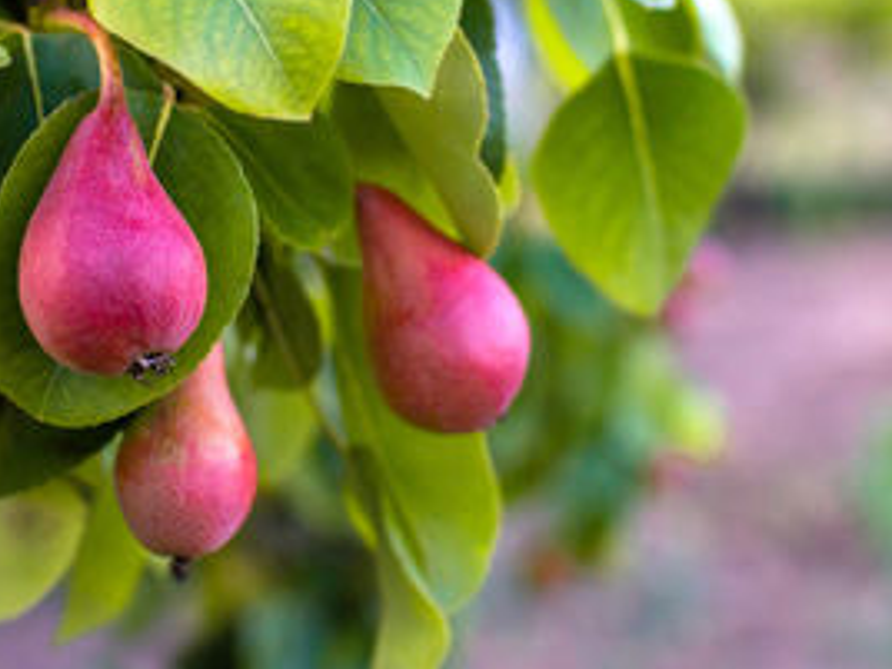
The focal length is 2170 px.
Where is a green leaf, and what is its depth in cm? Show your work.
Pixel: (201, 211)
Edges: (4, 394), (218, 138)
Span in pixels = √((218 − 4)² + (394 − 138)²) = 334 px
Actual span ≈ 6.7 cm
Depth = focal length × actual span ÷ span in pixels = 2170 × 6.7 ÷ 334 = 43.5 cm
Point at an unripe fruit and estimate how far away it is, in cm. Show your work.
Pixel: (111, 247)
Edges: (88, 18), (118, 371)
Span in pixels = √((118 − 88)² + (371 − 18)²) = 354 px
Actual span ≈ 6.7 cm
Depth = focal length × actual span ÷ span in pixels = 2170 × 6.7 ÷ 354 = 41.1 cm
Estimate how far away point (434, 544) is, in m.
0.538
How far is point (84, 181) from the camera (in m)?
0.415
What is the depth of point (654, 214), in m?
0.573
